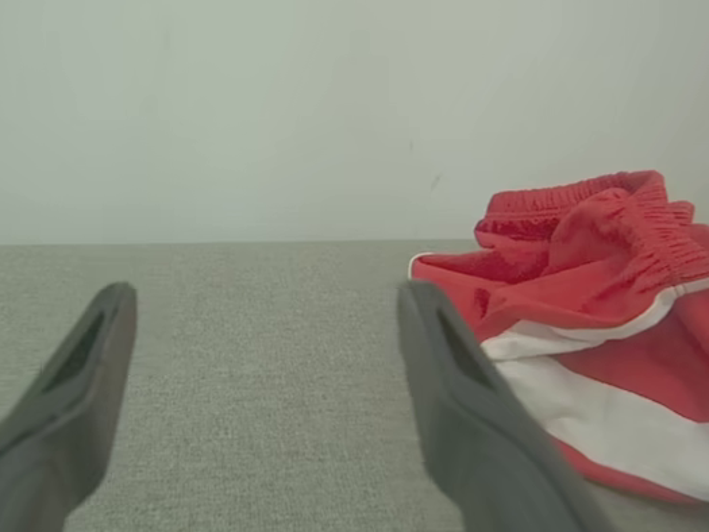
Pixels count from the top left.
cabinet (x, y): Not in frame.
depth at the garment at (x=616, y=338): 30.6 centimetres.
